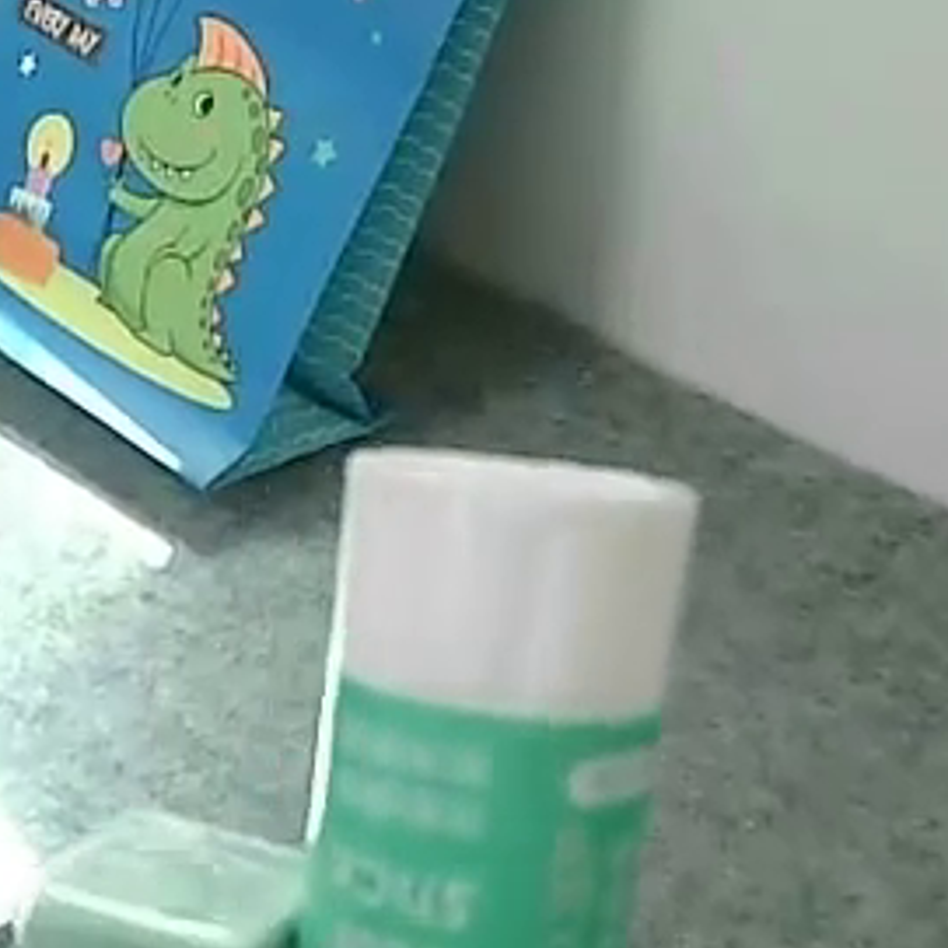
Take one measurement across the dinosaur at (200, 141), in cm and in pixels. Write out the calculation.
True size: about 10.3 cm
Edges: (157, 347), (225, 22)
Size in the image = sqrt((225 - 157)^2 + (347 - 22)^2) = 332 px
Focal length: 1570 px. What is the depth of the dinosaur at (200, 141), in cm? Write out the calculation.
Depth = focal length * true size / size in the image = 1570 * 10.3 / 332 = 48.7 cm
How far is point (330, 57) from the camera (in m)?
0.476
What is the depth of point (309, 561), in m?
0.490
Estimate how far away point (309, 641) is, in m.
0.464
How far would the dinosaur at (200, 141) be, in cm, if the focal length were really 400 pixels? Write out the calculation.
Depth = focal length * true size / size in the image = 400 * 10.3 / 332 = 12.4 cm
